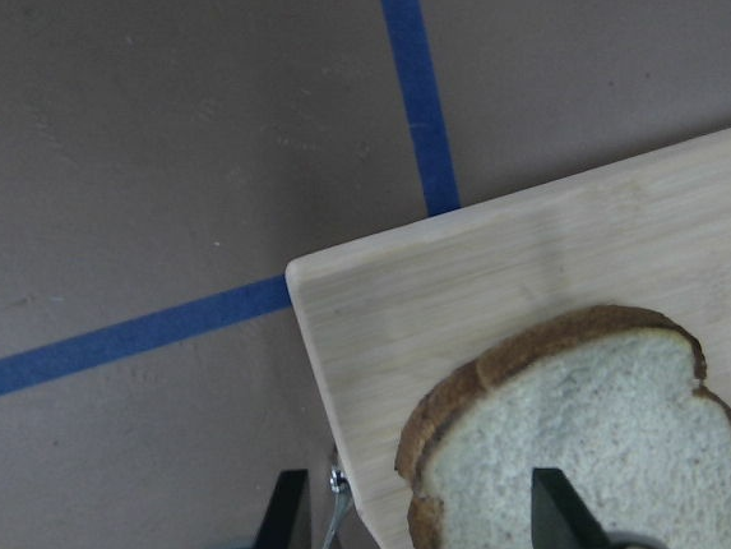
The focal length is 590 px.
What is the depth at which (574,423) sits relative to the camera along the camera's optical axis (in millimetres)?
170

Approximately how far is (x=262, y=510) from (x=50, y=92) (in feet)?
0.43

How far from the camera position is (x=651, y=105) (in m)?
0.17

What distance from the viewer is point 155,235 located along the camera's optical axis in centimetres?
15.7

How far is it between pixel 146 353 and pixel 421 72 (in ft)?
0.35

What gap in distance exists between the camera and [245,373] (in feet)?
0.56

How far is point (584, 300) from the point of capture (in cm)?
17.0

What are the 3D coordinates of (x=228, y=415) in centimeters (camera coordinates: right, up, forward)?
(-4.0, -4.1, 17.4)

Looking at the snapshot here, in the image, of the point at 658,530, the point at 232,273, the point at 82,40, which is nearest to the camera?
the point at 82,40

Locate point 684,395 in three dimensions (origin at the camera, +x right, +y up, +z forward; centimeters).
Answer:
(9.4, -3.5, 17.2)

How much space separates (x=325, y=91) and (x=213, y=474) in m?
0.12

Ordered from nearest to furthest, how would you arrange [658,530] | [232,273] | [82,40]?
[82,40] → [232,273] → [658,530]

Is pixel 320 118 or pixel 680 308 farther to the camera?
pixel 680 308

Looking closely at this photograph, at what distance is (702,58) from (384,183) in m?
0.10

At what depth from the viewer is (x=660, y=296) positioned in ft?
0.57

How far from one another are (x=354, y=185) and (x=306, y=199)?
13mm

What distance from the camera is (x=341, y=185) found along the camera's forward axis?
0.532ft

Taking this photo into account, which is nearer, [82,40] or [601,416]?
[82,40]

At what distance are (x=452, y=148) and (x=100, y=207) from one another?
3.71 inches

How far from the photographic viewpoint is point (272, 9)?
0.483ft

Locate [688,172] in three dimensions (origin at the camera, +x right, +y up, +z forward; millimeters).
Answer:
(90, 28, 165)

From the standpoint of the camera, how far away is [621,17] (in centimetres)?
16.4

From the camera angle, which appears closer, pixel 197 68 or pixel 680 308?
pixel 197 68
